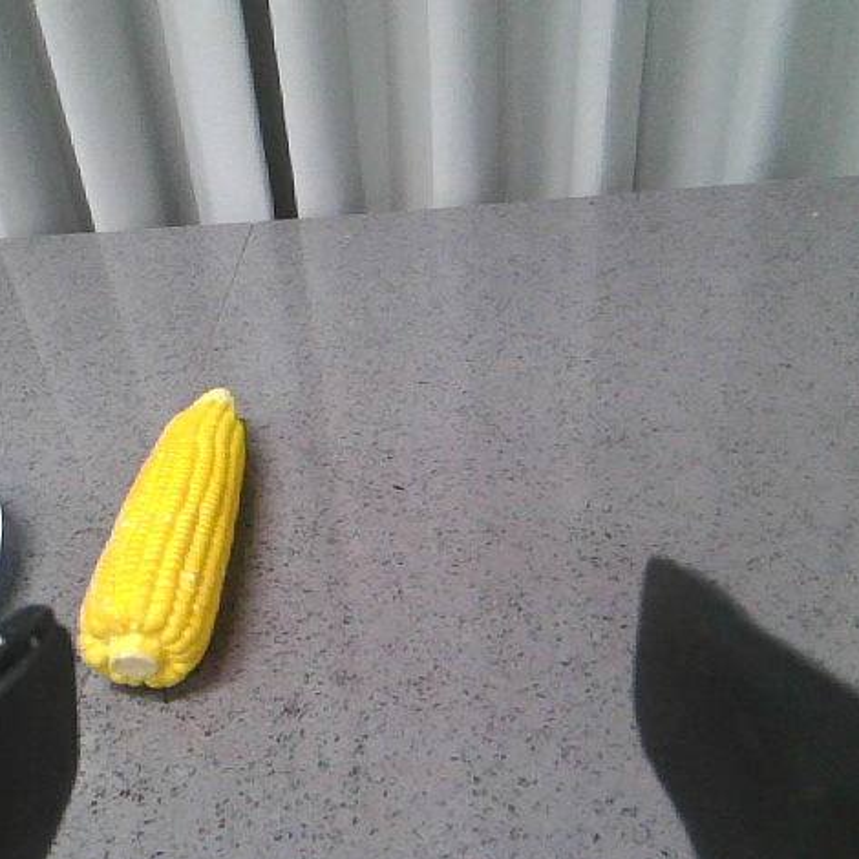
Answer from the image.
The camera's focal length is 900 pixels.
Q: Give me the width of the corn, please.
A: 49 millimeters
